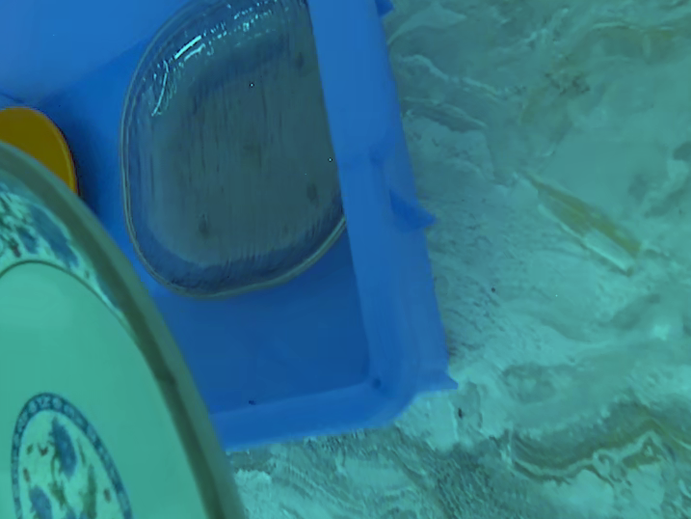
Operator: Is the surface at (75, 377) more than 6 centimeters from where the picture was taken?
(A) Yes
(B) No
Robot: A
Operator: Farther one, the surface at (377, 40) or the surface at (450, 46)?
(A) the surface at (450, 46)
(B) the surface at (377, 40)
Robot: A
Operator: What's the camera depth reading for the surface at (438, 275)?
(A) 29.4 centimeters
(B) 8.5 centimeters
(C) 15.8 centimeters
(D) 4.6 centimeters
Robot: A
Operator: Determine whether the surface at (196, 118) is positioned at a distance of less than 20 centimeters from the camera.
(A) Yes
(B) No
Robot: B
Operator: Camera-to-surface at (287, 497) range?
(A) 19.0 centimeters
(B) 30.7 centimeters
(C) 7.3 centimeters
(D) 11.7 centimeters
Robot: B
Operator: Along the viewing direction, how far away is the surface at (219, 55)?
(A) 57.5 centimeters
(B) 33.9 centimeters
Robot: B
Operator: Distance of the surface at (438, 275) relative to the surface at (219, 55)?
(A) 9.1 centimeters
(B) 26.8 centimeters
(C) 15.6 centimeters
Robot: C
